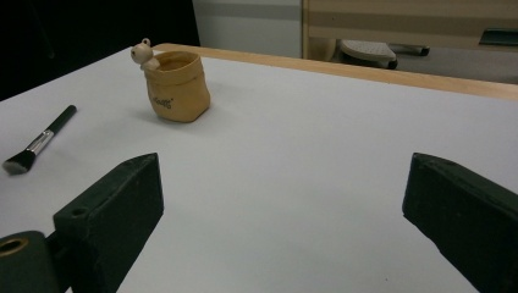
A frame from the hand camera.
In the horizontal range covered by the tan holder cup and the silver ferrule, is the silver ferrule at the right or left end?
A: left B: right
Answer: A
With x counting up from the image's left edge, would assigning the tan holder cup's x to the silver ferrule by mistake give an x that is too large or too small?
A: too large B: too small
Answer: A
Cropping in from just one edge, from which edge, bottom or top, would the tan holder cup survive longer than the silver ferrule?
A: top B: bottom
Answer: B
